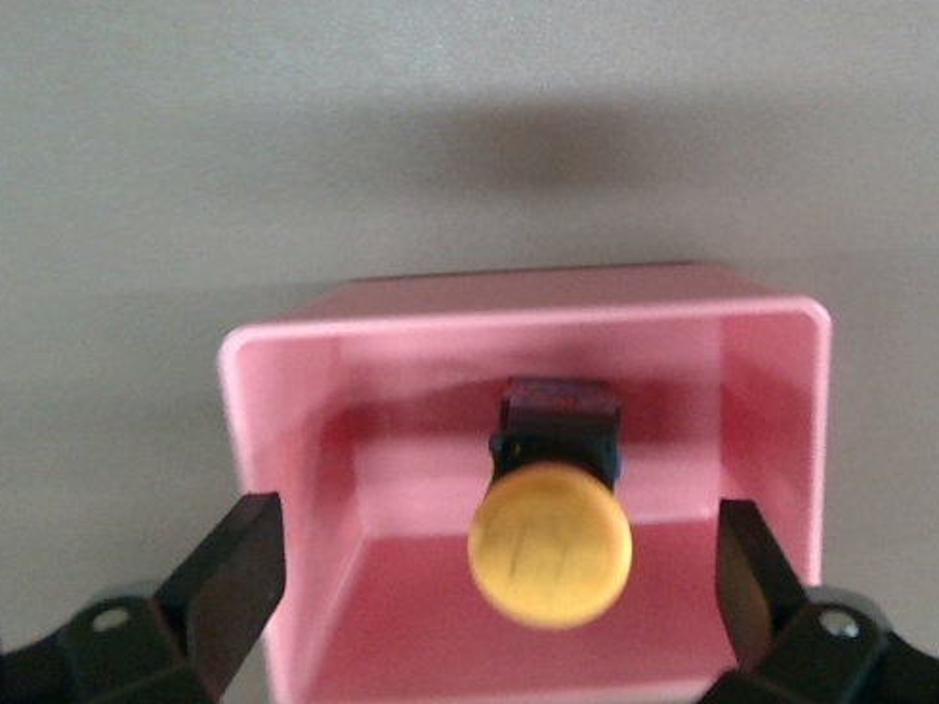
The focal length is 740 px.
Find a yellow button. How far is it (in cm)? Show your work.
Location: (548, 540)
Endpoints: (549, 464), (549, 628)
Size in pixels = 628 - 464 = 164 px
Actual size: about 3.7 cm
Depth = focal length * actual size / size in pixels = 740 * 3.7 / 164 = 16.7 cm
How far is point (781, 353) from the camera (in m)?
0.204
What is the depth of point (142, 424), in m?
0.249
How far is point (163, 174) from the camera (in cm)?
23.4
